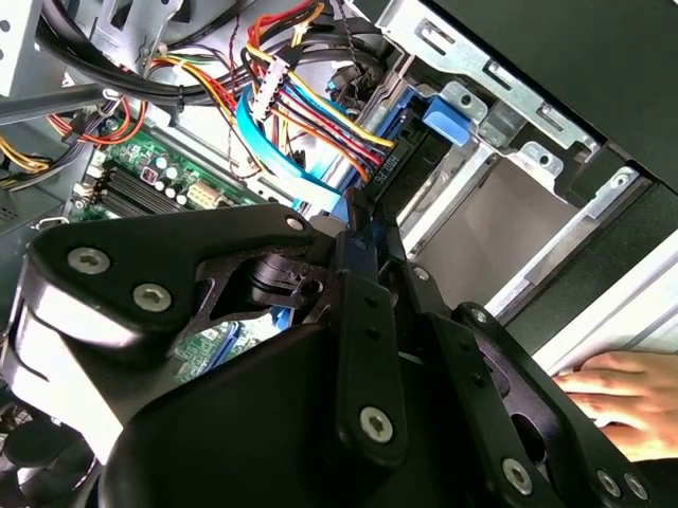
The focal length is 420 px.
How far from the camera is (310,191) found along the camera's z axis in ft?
0.525

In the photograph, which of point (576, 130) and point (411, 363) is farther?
point (576, 130)

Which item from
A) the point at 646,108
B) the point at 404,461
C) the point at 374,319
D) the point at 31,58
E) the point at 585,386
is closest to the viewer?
the point at 404,461

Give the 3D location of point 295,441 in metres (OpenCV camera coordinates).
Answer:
(-0.007, 0.030, 0.065)

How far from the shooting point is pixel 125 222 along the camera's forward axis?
0.269ft

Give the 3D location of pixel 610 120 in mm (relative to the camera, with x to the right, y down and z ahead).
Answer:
(84, -41, 127)

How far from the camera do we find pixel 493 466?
6.7 cm

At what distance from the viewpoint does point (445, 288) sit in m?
0.263

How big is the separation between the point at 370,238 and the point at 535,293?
2.83 inches

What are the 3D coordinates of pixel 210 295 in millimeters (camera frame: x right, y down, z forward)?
(-29, 10, 97)

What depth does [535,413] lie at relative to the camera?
0.322ft

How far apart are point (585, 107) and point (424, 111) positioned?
5.1 cm

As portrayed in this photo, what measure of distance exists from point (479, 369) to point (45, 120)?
1.155 feet

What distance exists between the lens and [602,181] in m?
0.140

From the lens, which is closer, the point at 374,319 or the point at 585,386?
the point at 374,319

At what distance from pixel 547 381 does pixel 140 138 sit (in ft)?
0.978

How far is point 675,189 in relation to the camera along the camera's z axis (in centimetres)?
13.5

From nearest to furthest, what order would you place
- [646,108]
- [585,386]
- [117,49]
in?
1. [646,108]
2. [117,49]
3. [585,386]

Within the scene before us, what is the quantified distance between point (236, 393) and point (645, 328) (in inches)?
16.16

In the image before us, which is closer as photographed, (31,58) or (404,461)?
(404,461)

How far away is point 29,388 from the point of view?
8.1 cm

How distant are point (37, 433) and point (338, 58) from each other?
0.341 meters

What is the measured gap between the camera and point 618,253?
5.73 inches
